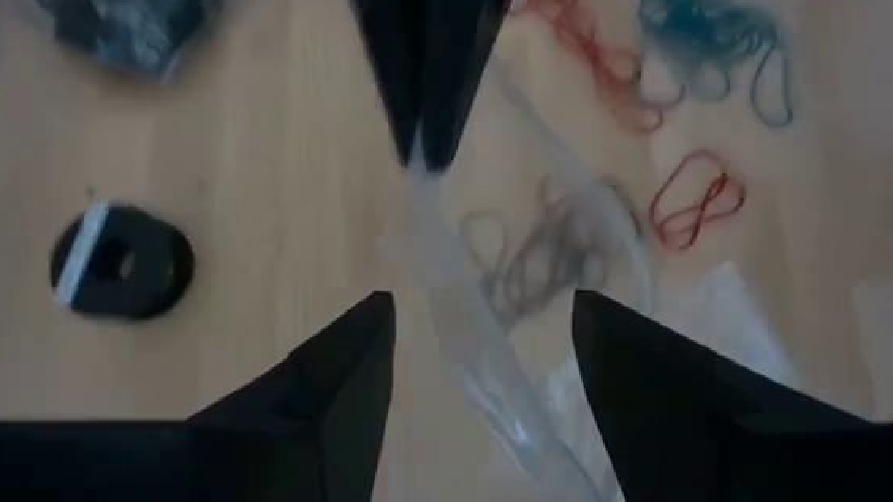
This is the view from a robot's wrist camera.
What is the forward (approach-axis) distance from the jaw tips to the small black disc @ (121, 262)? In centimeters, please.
around 17.7 centimeters
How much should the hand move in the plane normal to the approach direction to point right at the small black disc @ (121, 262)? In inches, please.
left 7.9 inches, down 2.7 inches
